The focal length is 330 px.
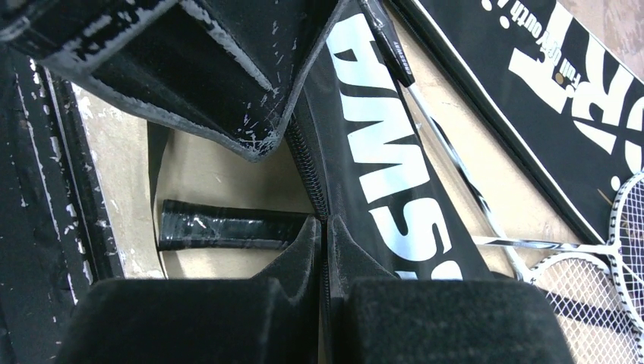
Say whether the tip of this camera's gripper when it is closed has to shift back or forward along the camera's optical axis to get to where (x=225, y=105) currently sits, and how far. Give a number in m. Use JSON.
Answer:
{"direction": "back", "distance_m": 0.058}

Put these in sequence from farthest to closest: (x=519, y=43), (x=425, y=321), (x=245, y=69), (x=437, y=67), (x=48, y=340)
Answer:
(x=519, y=43) → (x=437, y=67) → (x=48, y=340) → (x=245, y=69) → (x=425, y=321)

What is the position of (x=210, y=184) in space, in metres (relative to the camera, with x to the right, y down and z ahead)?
(-0.076, -0.002, 0.211)

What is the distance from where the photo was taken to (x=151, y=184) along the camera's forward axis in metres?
0.198

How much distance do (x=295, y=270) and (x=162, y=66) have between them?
0.056 m

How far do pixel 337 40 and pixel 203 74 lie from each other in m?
0.130

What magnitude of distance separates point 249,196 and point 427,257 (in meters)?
0.119

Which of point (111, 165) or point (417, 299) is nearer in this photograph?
point (417, 299)

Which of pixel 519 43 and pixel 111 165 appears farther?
pixel 519 43

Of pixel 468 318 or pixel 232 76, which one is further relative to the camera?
pixel 232 76

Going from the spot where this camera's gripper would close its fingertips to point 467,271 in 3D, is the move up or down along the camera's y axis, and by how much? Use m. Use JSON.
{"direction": "down", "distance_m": 0.039}

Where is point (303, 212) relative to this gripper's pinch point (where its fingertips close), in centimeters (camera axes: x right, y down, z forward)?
(-1.5, 0.2, 7.3)

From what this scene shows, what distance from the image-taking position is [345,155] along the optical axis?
189 mm

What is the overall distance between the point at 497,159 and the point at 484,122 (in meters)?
0.038

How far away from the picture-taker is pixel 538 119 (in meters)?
0.312

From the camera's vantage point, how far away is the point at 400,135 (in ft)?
0.660

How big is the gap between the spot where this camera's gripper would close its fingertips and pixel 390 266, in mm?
66

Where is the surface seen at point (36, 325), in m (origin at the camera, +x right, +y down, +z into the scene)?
(-0.154, 0.073, 0.172)

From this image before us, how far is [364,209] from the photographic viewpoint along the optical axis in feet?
0.635

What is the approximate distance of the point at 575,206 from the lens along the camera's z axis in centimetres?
32.6

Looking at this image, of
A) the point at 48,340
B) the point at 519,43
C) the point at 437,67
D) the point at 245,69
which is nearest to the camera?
the point at 245,69

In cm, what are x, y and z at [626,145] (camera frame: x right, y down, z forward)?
(33.4, -4.8, 36.6)

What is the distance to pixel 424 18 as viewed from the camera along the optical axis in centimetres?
25.8

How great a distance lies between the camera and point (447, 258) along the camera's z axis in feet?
0.664

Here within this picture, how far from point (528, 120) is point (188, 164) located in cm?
29.7

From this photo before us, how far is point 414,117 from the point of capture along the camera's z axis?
0.264 meters
